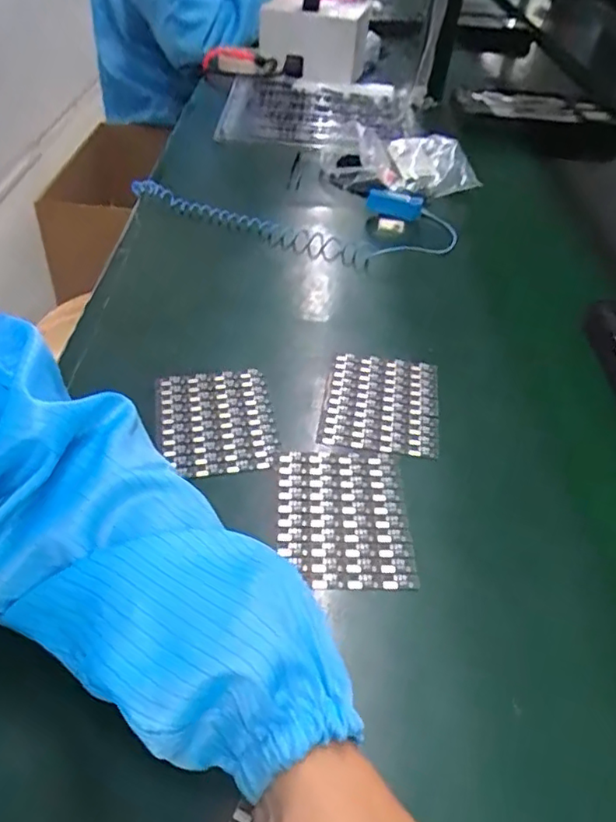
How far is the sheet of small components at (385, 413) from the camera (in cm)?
43.0
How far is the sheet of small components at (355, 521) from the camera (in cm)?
35.8
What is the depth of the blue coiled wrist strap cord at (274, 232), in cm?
64.2
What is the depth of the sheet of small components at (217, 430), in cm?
41.2
